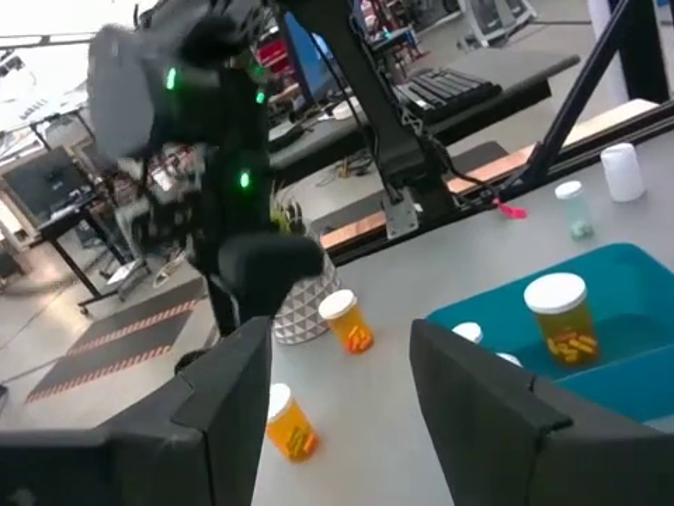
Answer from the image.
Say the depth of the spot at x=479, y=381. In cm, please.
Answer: 7.5
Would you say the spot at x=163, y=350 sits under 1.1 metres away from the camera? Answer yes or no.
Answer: no
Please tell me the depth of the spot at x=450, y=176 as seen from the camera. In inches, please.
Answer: 29.4
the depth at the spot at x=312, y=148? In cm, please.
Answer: 95.3
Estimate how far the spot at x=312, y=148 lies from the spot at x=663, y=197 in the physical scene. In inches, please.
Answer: 24.2
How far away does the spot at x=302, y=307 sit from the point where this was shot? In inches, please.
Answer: 22.9
